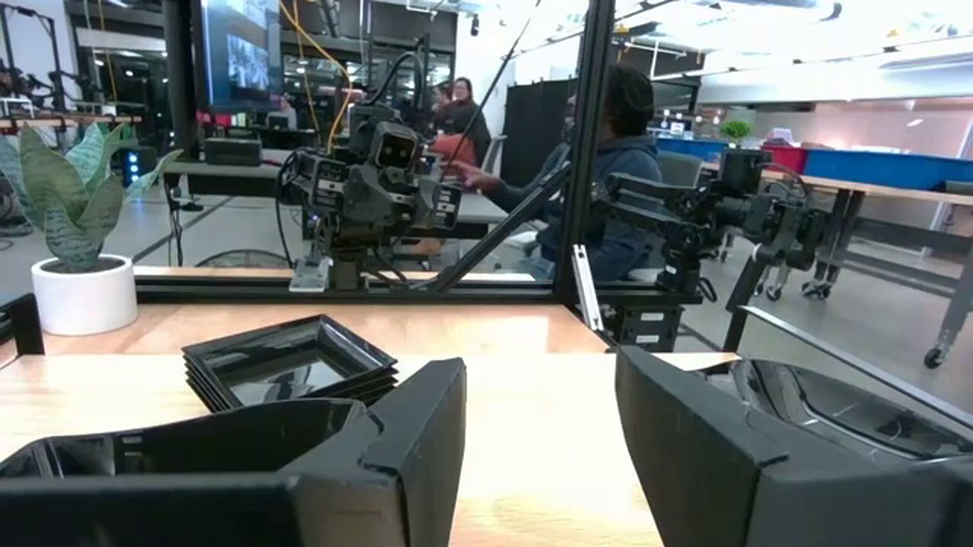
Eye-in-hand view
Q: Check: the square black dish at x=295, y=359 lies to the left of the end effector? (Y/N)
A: Y
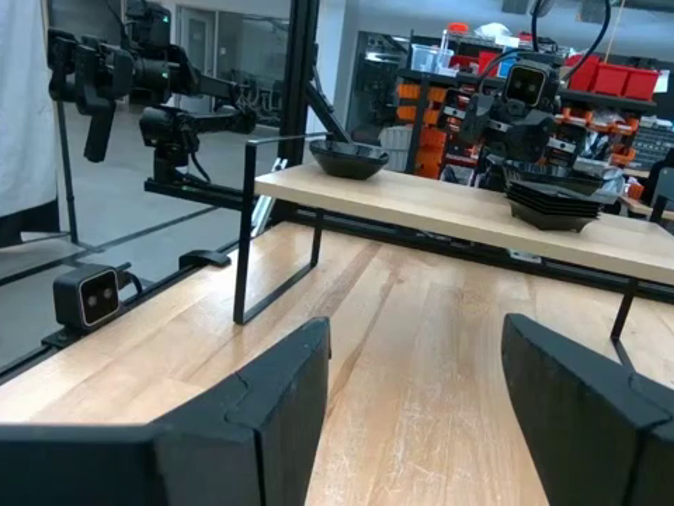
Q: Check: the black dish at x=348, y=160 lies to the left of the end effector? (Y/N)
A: Y
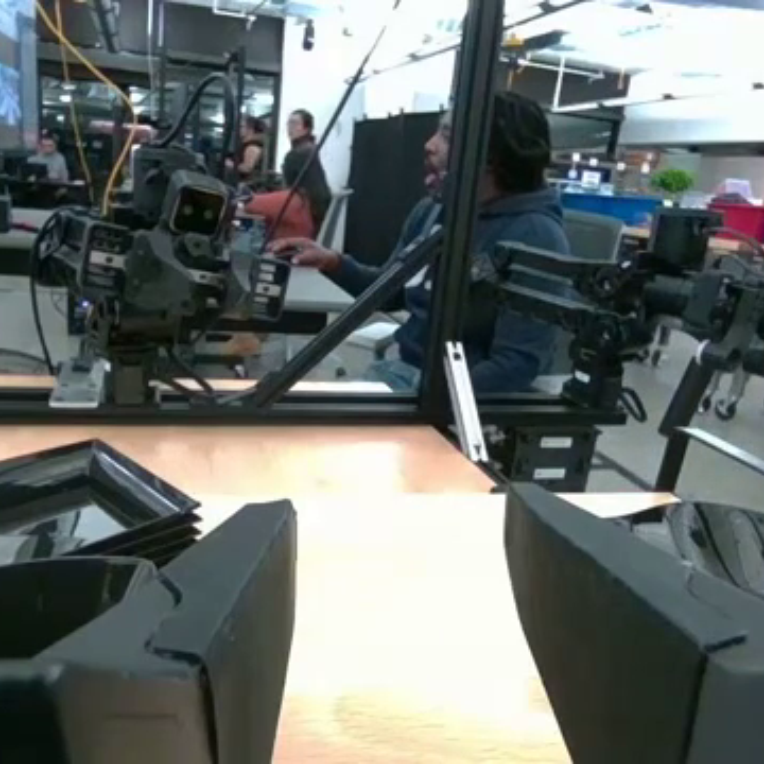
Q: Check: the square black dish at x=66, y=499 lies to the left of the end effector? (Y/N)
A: Y
